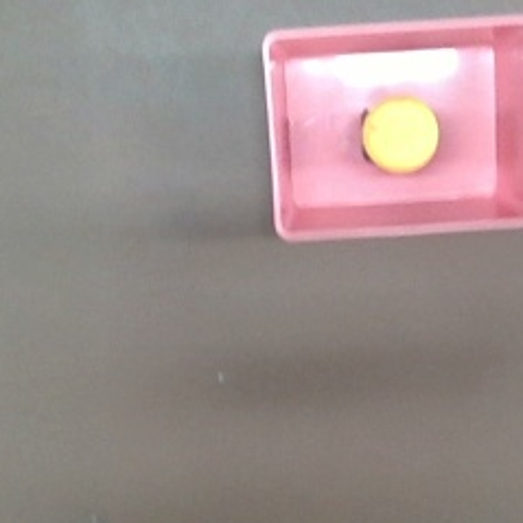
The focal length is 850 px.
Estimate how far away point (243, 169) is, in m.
0.525
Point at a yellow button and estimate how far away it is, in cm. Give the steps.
Location: (399, 130)
Edge pixels: (364, 136), (438, 136)
Size in pixels = 438 − 364 = 74 px
Real size ≈ 3.9 cm
Distance = focal length × real size ÷ size in pixels = 850 × 3.9 ÷ 74 = 44.8 cm
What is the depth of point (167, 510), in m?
0.575
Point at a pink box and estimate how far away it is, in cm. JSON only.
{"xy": [471, 66], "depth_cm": 51.1}
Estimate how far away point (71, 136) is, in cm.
52.0
